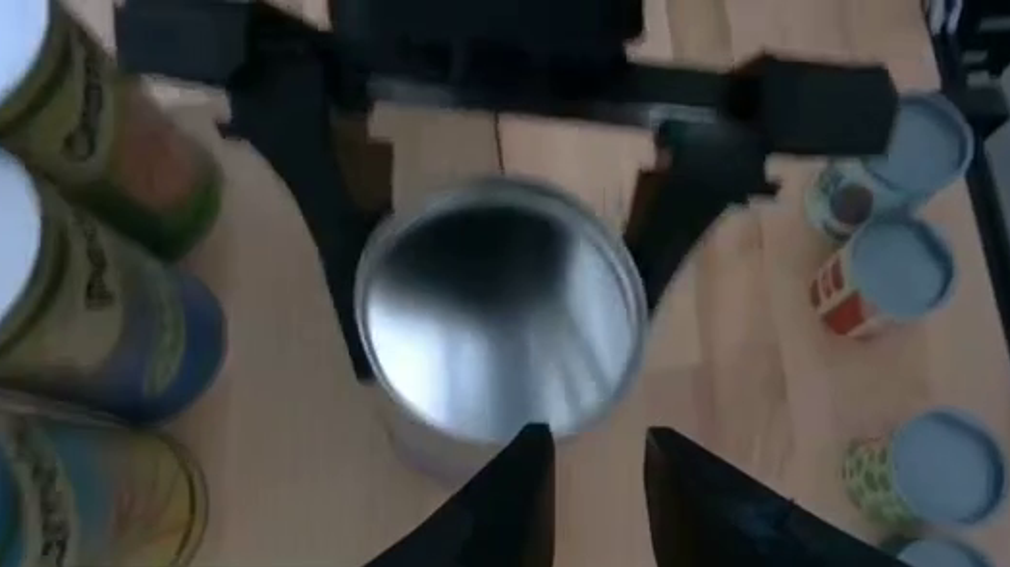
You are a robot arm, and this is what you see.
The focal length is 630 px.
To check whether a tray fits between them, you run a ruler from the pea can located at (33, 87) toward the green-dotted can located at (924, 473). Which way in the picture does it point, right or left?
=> right
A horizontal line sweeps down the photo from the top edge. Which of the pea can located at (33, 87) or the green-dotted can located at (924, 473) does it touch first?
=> the pea can
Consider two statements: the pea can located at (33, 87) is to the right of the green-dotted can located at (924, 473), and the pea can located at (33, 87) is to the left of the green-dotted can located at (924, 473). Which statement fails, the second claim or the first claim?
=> the first claim
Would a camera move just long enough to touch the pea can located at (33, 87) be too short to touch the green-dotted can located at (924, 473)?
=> yes
